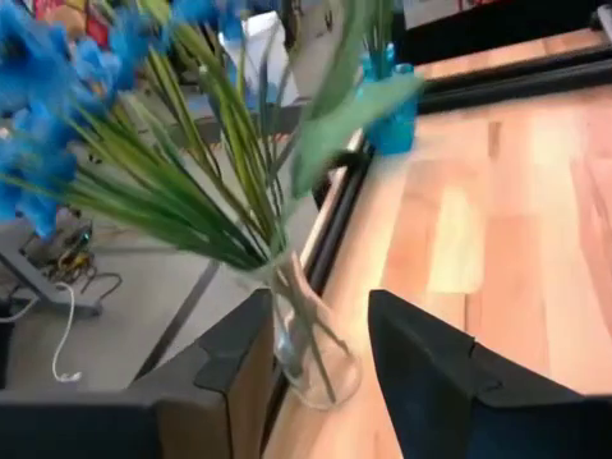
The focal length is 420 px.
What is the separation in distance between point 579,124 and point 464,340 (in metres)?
0.489

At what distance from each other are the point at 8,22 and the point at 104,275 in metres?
2.333

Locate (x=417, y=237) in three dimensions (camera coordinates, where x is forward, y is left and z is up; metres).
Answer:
(0.415, -0.109, -0.008)

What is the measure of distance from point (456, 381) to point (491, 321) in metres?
0.286

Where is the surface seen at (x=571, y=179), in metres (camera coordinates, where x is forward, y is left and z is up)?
(0.404, -0.252, 0.047)

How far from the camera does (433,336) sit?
78 millimetres

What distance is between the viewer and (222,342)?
0.074m

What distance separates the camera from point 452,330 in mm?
82

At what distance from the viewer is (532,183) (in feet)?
1.377

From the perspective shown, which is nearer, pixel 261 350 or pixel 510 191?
pixel 261 350

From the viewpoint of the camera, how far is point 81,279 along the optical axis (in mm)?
2264

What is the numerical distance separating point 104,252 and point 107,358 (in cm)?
90.8

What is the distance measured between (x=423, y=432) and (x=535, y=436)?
3.1 cm

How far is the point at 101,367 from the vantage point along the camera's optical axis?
166.9cm

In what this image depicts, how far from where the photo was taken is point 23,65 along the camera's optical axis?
141 millimetres

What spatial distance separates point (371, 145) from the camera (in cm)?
55.0

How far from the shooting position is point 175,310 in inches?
70.75

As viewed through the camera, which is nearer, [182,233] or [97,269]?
[182,233]

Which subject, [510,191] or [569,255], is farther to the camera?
[510,191]

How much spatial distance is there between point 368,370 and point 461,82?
447 mm

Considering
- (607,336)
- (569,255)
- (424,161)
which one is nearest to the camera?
(607,336)

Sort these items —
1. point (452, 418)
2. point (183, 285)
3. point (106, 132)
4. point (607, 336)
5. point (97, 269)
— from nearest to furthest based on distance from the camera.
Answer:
point (452, 418), point (106, 132), point (607, 336), point (183, 285), point (97, 269)

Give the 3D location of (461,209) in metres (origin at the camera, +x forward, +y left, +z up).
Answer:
(0.424, -0.156, 0.020)
